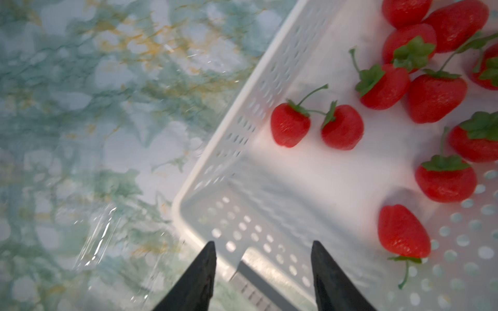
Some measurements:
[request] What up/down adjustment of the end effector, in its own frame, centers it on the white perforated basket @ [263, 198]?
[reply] down: 46 millimetres
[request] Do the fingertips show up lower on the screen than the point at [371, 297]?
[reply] no
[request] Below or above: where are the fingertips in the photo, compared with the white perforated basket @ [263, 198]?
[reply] below
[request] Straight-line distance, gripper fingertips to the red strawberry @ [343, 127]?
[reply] 125 millimetres
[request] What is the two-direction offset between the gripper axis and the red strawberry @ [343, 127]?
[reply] right: 77 millimetres, up: 35 millimetres
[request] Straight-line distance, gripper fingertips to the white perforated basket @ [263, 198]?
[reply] 106 millimetres
